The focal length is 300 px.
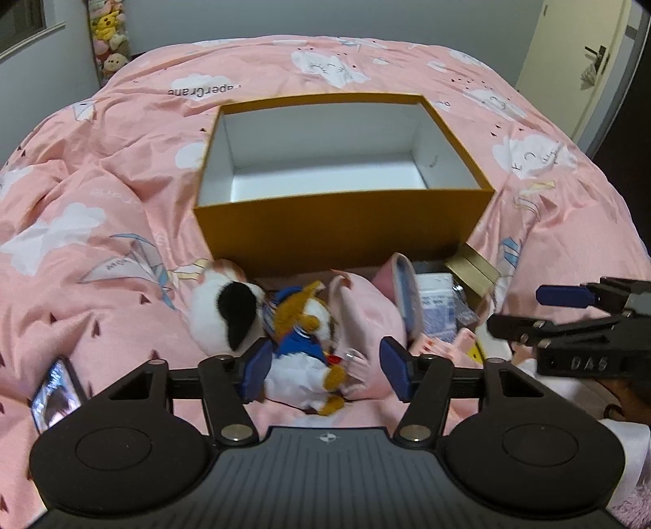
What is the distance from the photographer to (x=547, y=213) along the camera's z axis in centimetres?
32.2

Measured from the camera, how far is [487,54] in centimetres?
150.8

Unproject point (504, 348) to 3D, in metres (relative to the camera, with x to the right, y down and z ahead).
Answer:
(0.190, 0.081, 0.287)

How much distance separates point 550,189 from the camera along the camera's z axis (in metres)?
0.327

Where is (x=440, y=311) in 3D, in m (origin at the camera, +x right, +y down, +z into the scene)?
(0.096, 0.033, 0.253)

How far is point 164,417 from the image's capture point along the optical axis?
0.060 meters

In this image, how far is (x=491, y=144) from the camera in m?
0.452

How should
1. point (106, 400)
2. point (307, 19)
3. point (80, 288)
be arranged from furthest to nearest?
point (307, 19) → point (80, 288) → point (106, 400)

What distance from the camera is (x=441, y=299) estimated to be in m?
0.253

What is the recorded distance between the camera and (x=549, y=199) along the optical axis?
1.047ft

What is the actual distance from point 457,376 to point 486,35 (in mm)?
2318

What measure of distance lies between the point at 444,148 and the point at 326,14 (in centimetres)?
166.5

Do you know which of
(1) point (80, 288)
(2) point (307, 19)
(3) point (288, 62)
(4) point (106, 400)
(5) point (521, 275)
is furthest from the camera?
(2) point (307, 19)

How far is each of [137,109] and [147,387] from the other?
551 millimetres

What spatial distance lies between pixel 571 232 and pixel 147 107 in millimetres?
690

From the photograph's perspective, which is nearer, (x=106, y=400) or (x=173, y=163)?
(x=106, y=400)

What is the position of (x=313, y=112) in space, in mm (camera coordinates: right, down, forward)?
(-23, -219, 374)

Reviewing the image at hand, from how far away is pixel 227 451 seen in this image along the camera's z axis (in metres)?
0.055

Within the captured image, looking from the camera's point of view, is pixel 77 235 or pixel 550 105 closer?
pixel 77 235

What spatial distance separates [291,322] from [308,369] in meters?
0.052

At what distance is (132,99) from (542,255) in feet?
2.341

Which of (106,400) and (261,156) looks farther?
(261,156)

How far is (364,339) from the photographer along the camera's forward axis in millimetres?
225
